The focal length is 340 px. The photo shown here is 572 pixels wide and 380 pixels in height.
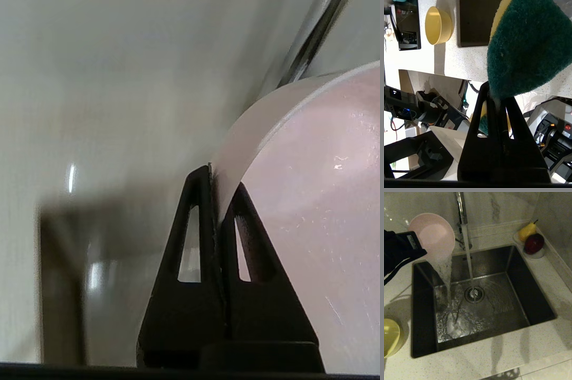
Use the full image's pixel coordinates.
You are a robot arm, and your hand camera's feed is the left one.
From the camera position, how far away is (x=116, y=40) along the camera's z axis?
383mm

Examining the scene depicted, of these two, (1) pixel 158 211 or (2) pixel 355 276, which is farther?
(1) pixel 158 211

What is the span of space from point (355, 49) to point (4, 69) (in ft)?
1.382

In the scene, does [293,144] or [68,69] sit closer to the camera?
[293,144]

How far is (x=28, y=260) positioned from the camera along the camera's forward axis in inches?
12.78

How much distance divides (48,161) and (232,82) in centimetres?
25.5

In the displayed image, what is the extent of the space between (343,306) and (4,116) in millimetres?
399

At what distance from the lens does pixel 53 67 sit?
0.392 meters

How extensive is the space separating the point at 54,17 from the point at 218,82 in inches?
8.34

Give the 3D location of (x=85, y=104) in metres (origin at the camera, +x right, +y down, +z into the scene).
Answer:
(-0.130, -0.106, 0.422)

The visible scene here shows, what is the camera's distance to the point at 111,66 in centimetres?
41.0

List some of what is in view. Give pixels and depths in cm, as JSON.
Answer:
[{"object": "pale pink bowl", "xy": [367, 211], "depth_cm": 17.4}]

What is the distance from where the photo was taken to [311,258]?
0.171m

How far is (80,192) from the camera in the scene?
1.221ft

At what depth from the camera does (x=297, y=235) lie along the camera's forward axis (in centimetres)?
17.4

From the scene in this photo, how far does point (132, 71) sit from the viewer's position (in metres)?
0.421

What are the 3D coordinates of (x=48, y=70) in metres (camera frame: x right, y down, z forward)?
(-0.166, -0.139, 0.394)

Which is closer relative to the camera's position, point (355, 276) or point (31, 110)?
point (355, 276)
